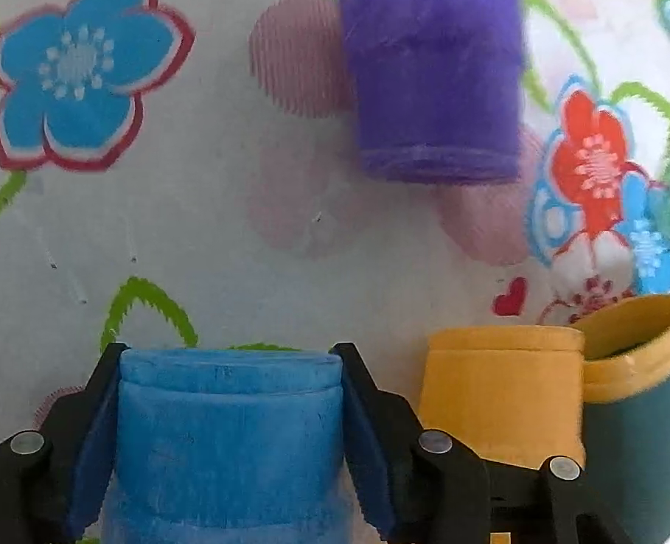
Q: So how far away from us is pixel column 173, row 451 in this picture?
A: 0.080m
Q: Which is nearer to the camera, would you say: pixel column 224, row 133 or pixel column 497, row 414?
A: pixel column 497, row 414
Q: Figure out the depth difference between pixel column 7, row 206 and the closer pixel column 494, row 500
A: 0.064m
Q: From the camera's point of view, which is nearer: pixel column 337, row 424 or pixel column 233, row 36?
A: pixel column 337, row 424
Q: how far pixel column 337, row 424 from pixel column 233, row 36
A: 0.142m
